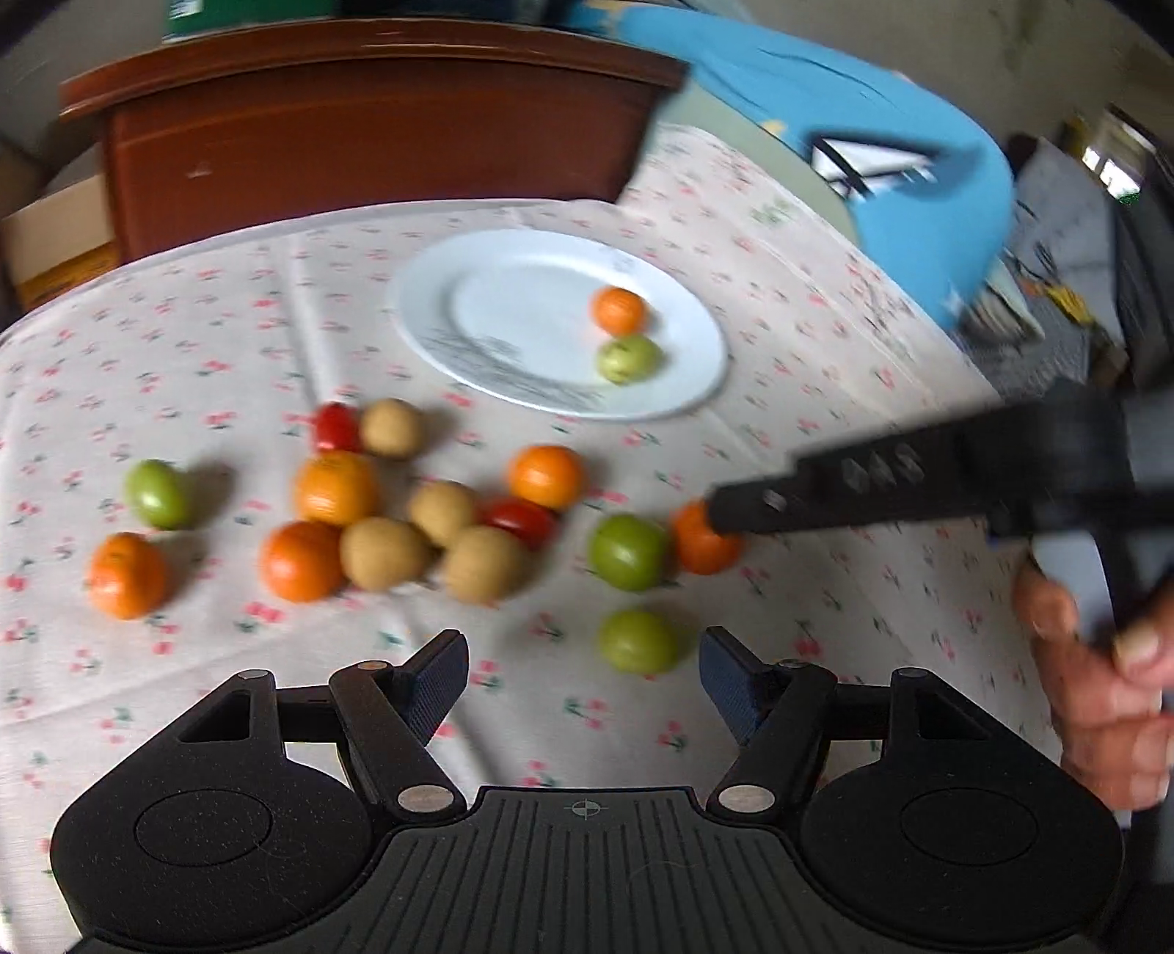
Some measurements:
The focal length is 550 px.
Input: Compared with panning left, does panning the camera right carry less or more chance of the cherry-print cloth near (202, 356) blocking the middle of the view?
Output: less
Input: If this image were displayed normally, would the part of the cherry-print cloth near (202, 356) show up on the right or left half?
Output: left
